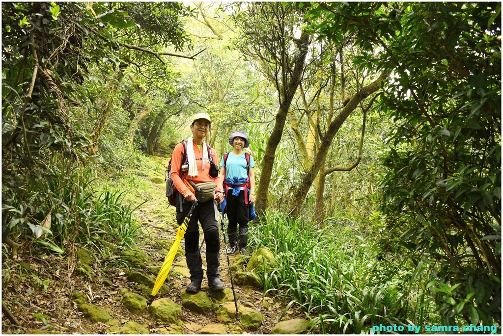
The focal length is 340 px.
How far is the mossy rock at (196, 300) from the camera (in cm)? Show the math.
Edges: (181, 300), (213, 303)
True size ≈ 33.5 cm
Size in the image = √((213 - 181)² + (303 - 300)²) = 32 px
Distance = focal length · true size / size in the image = 340 · 33.5 / 32 = 355.9 cm
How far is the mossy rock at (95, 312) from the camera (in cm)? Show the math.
Edges: (78, 306), (110, 320)
True size ≈ 30.2 cm
Size in the image = √((110 - 78)² + (320 - 306)²) = 35 px
Distance = focal length · true size / size in the image = 340 · 30.2 / 35 = 293.4 cm
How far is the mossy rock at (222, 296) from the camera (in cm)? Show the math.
Edges: (210, 296), (232, 293)
True size ≈ 24.9 cm
Size in the image = √((232 - 210)² + (296 - 293)²) = 22 px
Distance = focal length · true size / size in the image = 340 · 24.9 / 22 = 384.8 cm
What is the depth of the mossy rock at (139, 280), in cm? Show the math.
Edges: (128, 275), (154, 283)
True size ≈ 31.1 cm
Size in the image = √((154 - 128)² + (283 - 275)²) = 27 px
Distance = focal length · true size / size in the image = 340 · 31.1 / 27 = 391.6 cm
